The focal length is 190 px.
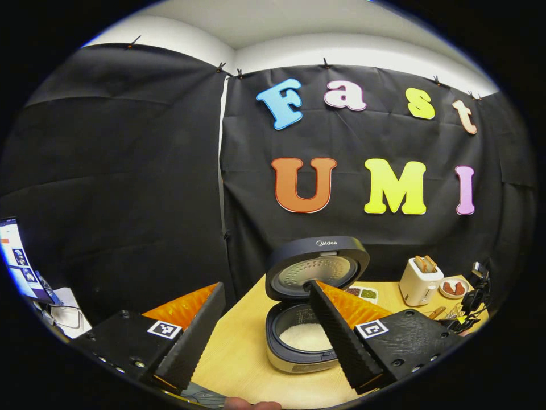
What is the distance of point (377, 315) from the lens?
0.077 m

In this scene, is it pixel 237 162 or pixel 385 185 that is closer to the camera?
pixel 385 185

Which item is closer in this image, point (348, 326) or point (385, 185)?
point (348, 326)

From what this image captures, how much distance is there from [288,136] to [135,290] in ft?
3.620

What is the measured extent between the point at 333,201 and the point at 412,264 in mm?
492

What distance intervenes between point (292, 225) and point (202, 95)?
0.912m

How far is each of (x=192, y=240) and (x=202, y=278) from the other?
0.826ft

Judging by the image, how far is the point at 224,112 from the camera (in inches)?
35.84

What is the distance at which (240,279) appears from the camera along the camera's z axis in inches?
40.07

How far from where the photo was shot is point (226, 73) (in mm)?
837

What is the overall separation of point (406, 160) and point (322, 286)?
89.0 cm

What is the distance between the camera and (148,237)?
604mm

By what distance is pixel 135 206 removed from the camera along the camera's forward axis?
55.3 cm

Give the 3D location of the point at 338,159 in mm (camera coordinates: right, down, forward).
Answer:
(316, -251, 808)

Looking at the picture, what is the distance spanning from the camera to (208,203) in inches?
34.76

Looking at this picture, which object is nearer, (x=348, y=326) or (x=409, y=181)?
(x=348, y=326)

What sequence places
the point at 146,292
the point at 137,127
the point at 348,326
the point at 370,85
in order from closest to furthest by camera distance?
the point at 348,326 → the point at 137,127 → the point at 146,292 → the point at 370,85

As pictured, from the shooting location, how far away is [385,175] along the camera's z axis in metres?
0.736

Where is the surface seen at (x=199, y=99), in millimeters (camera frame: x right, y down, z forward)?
(-378, -623, 734)

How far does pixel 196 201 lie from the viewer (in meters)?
0.815

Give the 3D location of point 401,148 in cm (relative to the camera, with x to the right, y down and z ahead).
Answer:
(63.7, -31.8, 69.1)

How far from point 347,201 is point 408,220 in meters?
0.332

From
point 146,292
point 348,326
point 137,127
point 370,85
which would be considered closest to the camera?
point 348,326
